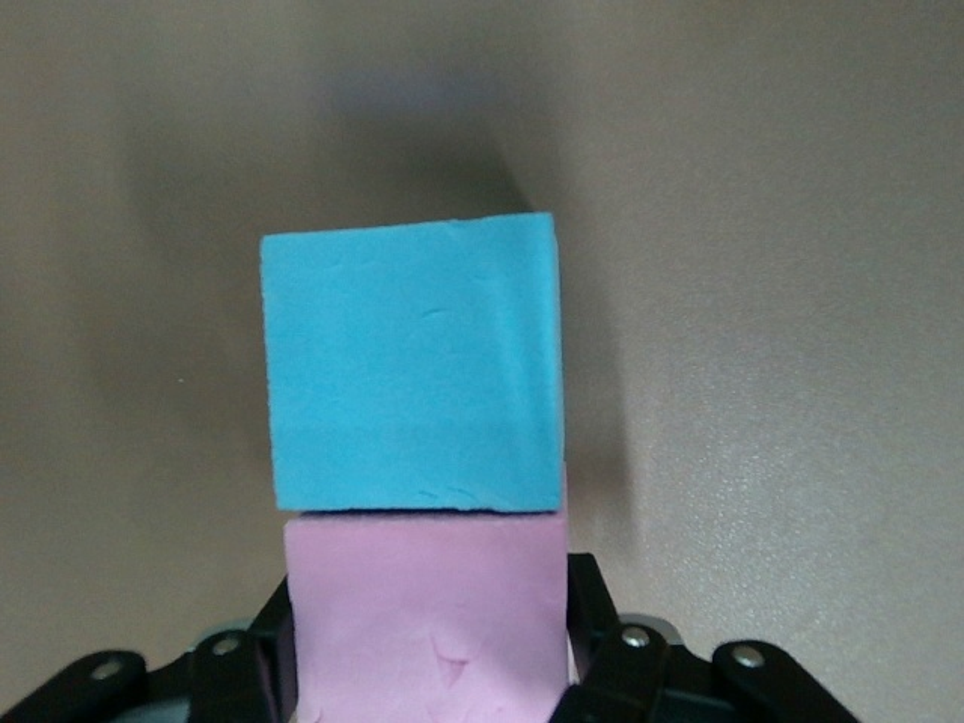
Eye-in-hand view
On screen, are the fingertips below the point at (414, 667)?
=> no
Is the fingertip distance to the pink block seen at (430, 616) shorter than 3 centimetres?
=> no
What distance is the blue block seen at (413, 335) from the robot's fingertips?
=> 81 millimetres
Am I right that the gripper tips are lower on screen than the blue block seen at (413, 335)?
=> yes
